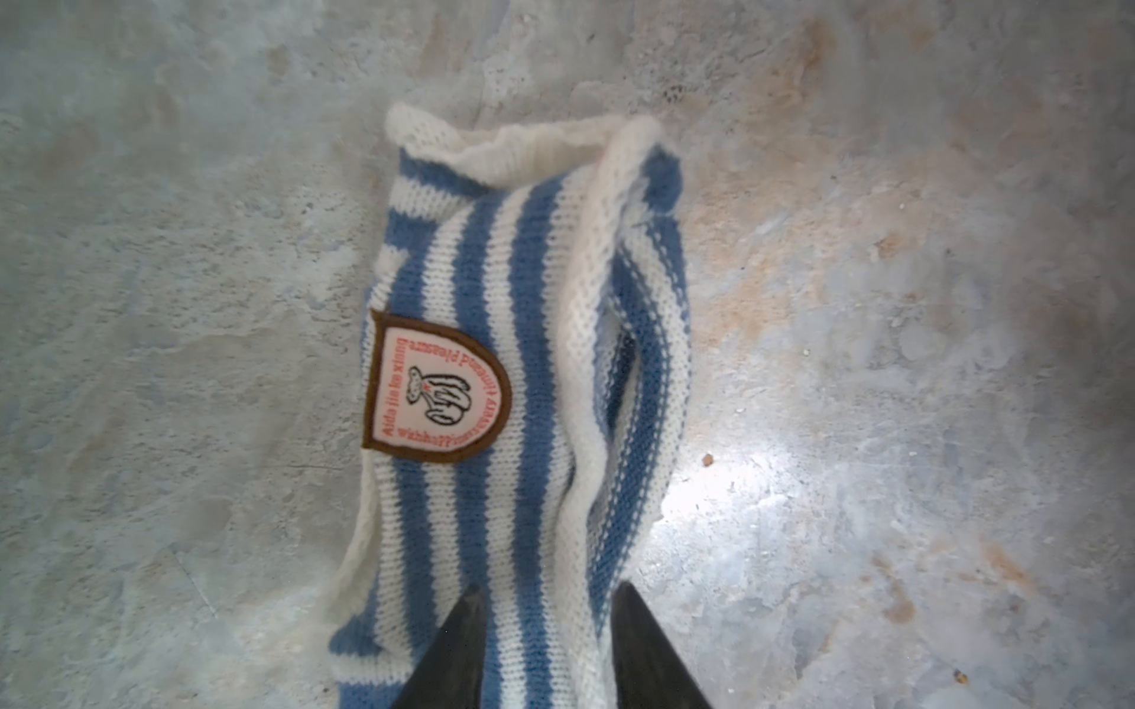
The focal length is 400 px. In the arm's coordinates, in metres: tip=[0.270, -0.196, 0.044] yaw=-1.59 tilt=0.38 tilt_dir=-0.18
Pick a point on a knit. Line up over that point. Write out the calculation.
Knit: at (510, 518)
Spot straight below the gripper: (539, 560)
Gap right in the image ≈ -0.008 m
Gap up in the image ≈ 0.012 m
Image right, in the arm's axes = (cos(yaw), sin(yaw)) = (cos(-1.59), sin(-1.59)) = (-0.019, -1.000)
Image up, in the arm's axes = (-sin(yaw), cos(yaw)) = (1.000, -0.019)
Move = gap right * image right + gap up * image up = -0.008 * (-0.019, -1.000) + 0.012 * (1.000, -0.019) = (0.012, 0.008) m
Target = tip + move = (0.270, -0.196) + (0.012, 0.008) = (0.282, -0.188) m
Distance to move = sqrt(0.012^2 + 0.008^2) = 0.014 m
Lined up to begin with (within 0.02 m)? 0.014 < 0.02, so yes
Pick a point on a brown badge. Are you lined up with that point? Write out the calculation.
Brown badge: at (439, 392)
Spot straight below the gripper: (539, 560)
Gap right in the image ≈ -0.027 m
Gap up in the image ≈ 0.046 m
Image right, in the arm's axes = (cos(yaw), sin(yaw)) = (cos(-1.59), sin(-1.59)) = (-0.019, -1.000)
Image up, in the arm's axes = (-sin(yaw), cos(yaw)) = (1.000, -0.019)
Move = gap right * image right + gap up * image up = -0.027 * (-0.019, -1.000) + 0.046 * (1.000, -0.019) = (0.047, 0.026) m
Target = tip + move = (0.270, -0.196) + (0.047, 0.026) = (0.317, -0.170) m
Distance to move = sqrt(0.047^2 + 0.026^2) = 0.054 m
Lined up (within 0.02 m)? 0.054 >= 0.02, so no
